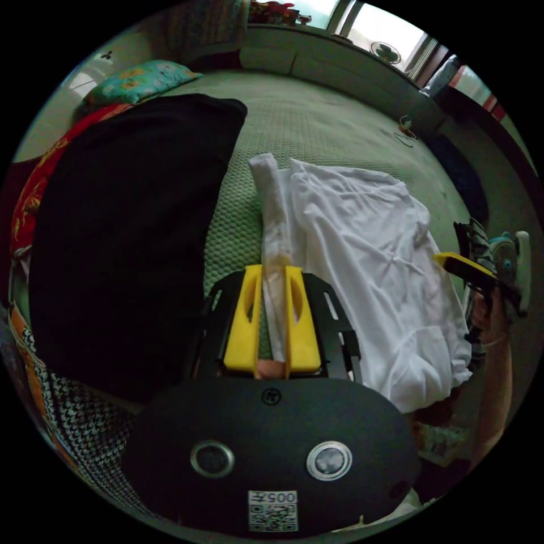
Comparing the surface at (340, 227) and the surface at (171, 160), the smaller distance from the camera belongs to the surface at (171, 160).
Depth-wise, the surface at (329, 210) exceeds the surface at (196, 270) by 5.9 centimetres.
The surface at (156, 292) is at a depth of 11.3 centimetres.
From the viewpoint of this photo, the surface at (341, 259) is 18.6 centimetres away.
